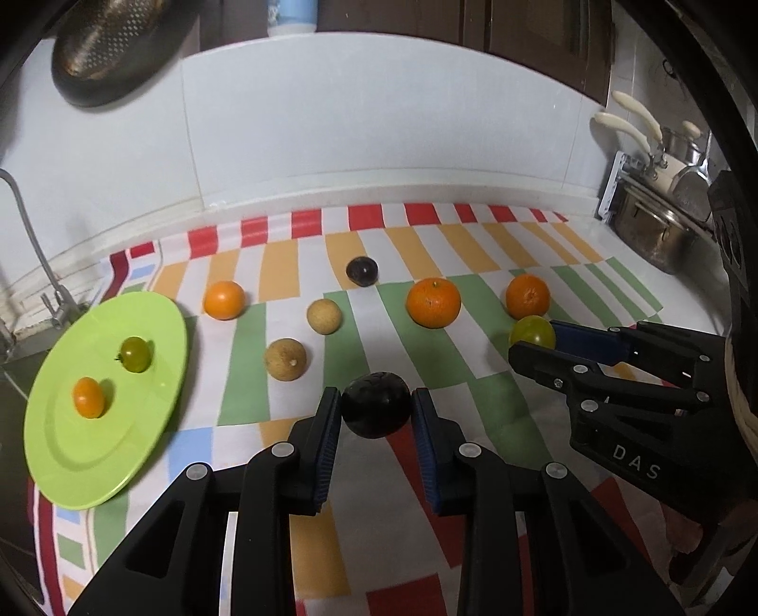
Dragging both straight at the camera, does the small green tomato at (136,354) reach it after the dark plum? Answer: no
If the camera were centred on the dark purple fruit at (374,410) and should pan to centre the small green tomato at (136,354), which pan direction would be an error, right or left? Answer: right
Using pixel coordinates with the origin at the top-left corner, does the dark plum have a smaller x value than the small green tomato at (136,354)? Answer: no
Imagine walking toward the camera from a point far beyond both objects along its line of sight. Which would you reach second, the small green tomato at (136,354) or the dark purple fruit at (374,410)? Answer: the dark purple fruit
